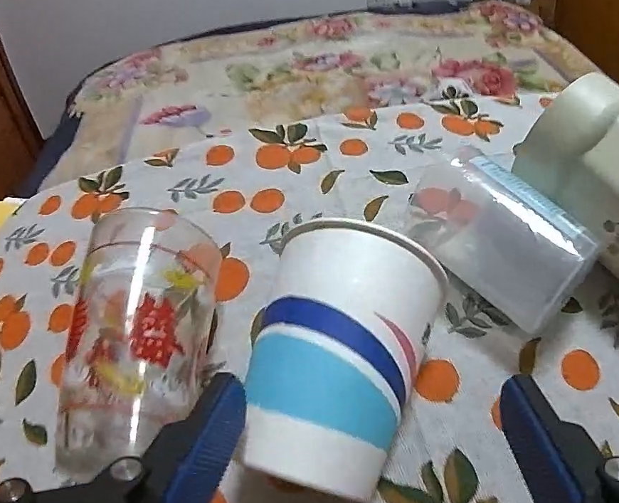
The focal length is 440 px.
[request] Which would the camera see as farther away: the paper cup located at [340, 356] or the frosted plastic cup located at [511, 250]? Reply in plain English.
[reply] My answer is the frosted plastic cup.
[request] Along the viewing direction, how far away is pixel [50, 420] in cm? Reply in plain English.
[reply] Around 17.8 cm.
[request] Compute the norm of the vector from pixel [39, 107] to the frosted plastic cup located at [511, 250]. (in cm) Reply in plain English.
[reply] Around 233.7 cm.
